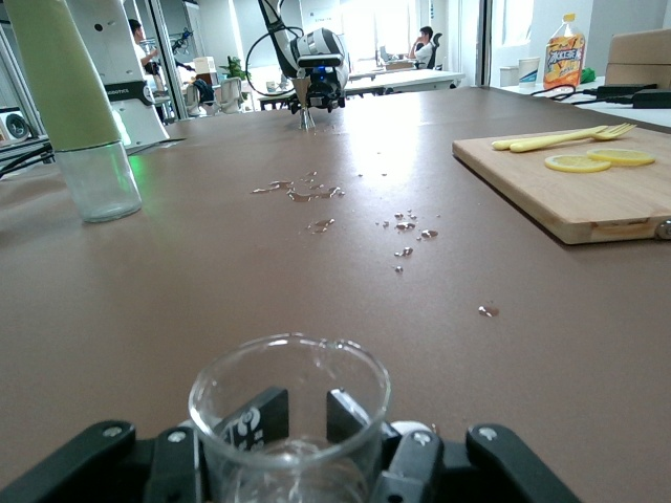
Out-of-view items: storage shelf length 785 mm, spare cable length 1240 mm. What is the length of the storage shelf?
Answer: The storage shelf is 785 mm long.
So how far is the green sleeve at pixel <68, 104> from point <315, 84> (metres)? Answer in a sentence.
Answer: I get 0.647 m.
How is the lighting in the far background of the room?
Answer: Bright and overexposed
What's the range from the camera to the green sleeve at pixel <68, 104> (metres)? Answer in a sentence.
Answer: It's about 0.421 m away.
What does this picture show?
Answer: A gripper holds a clear glass over a brown table with spilled liquid, a cutting board with lemon slices and forks, and another robot arm in the background.
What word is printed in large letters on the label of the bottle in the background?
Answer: Orange
